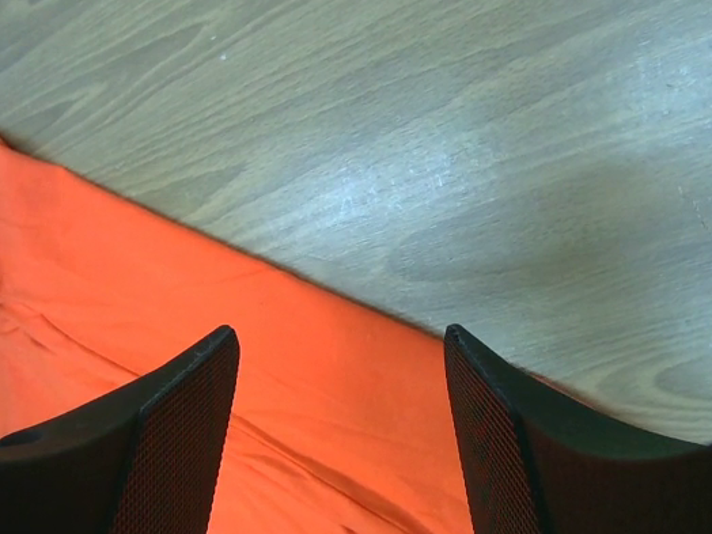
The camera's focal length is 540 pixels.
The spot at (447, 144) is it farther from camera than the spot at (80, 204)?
nope

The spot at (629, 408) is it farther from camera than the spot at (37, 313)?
nope

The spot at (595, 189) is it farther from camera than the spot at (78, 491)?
yep

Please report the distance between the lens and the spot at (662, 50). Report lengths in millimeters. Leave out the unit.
181

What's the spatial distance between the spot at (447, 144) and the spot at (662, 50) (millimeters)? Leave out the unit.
82

